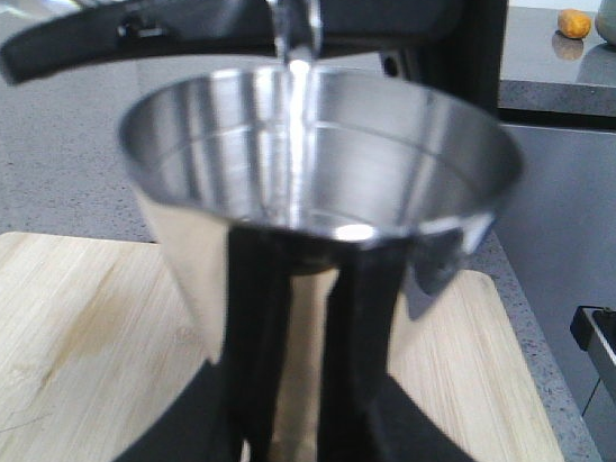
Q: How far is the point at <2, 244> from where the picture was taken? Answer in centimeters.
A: 30.3 cm
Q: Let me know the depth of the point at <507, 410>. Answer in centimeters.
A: 23.6 cm
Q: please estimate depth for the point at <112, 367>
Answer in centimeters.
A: 23.6 cm
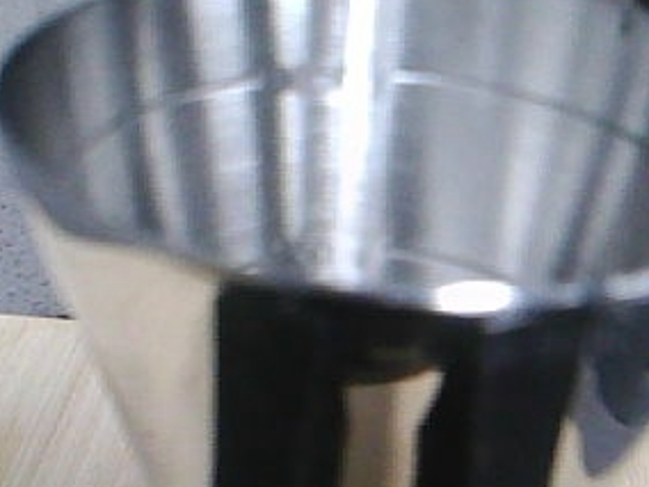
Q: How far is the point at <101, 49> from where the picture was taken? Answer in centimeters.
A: 8.0 cm
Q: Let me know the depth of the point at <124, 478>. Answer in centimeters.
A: 26.1 cm
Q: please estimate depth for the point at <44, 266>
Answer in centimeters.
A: 37.7 cm
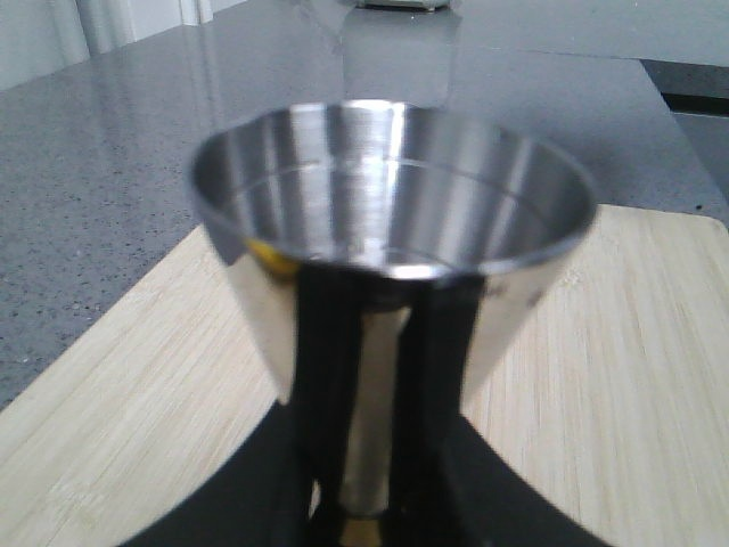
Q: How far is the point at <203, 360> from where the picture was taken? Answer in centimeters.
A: 21.6 cm
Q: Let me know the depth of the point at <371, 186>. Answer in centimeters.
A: 10.5 cm
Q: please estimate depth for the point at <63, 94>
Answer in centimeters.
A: 54.2 cm
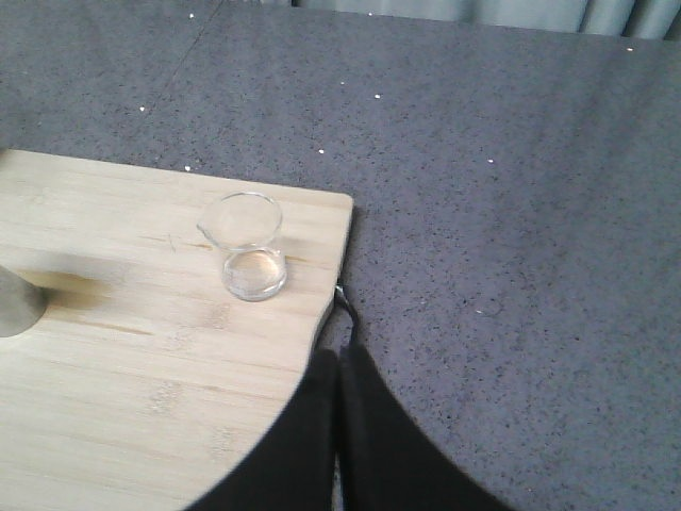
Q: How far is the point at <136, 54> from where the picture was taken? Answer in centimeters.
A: 57.2 cm
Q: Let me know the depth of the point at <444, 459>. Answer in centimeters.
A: 7.4 cm
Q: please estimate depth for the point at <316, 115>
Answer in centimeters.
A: 51.2 cm
